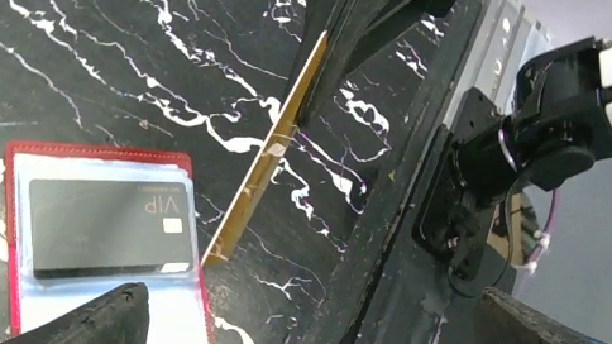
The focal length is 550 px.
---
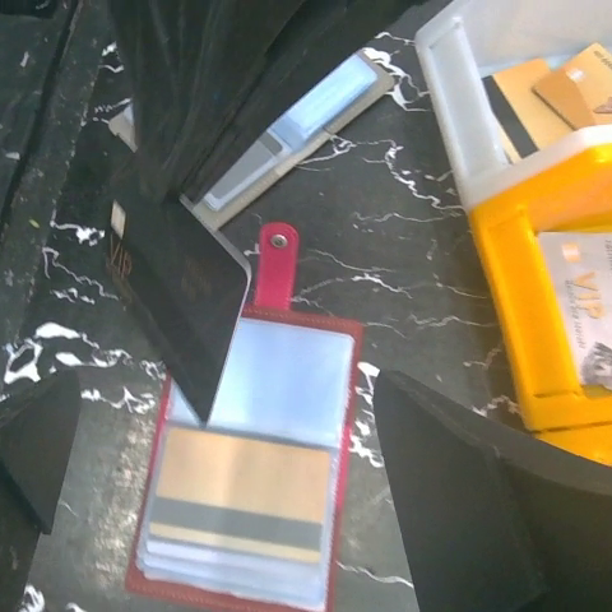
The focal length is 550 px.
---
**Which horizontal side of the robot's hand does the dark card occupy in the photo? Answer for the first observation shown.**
left

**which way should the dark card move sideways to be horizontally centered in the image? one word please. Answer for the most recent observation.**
right

